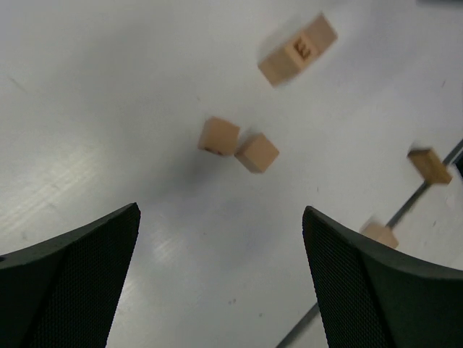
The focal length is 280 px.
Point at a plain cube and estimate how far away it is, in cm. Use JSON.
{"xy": [219, 137], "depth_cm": 27.4}
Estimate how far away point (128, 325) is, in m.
0.276
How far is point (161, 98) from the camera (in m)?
0.283
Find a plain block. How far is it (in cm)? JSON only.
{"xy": [425, 159], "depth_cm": 38.0}
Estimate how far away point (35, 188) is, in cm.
24.8
